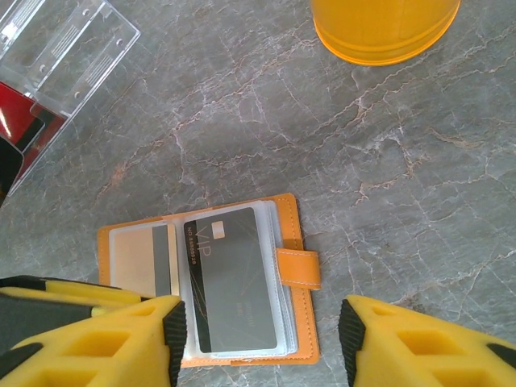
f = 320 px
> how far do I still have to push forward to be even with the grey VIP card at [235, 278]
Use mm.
87 mm.
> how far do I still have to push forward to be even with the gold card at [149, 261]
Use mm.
112 mm.
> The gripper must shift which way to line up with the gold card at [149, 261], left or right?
Left.
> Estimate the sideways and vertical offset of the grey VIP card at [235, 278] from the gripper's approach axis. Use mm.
Left: 17 mm, then down: 65 mm.
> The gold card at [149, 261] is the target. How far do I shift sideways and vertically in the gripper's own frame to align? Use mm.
Left: 81 mm, then down: 72 mm.
